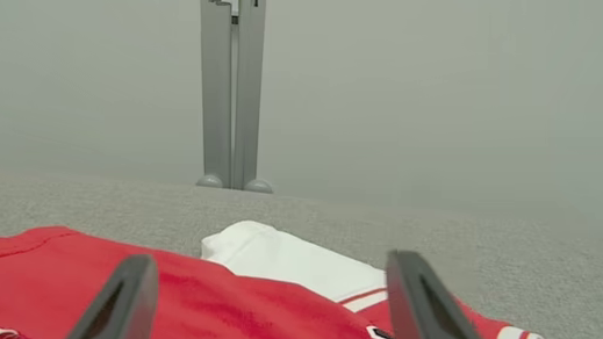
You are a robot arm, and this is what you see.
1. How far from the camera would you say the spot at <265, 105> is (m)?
0.746
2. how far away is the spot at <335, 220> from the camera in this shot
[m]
0.444
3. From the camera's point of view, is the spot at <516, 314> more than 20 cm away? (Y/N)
Y.
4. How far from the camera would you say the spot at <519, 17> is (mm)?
676
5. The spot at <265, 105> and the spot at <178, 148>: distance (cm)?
13.7
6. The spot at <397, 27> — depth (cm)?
69.2
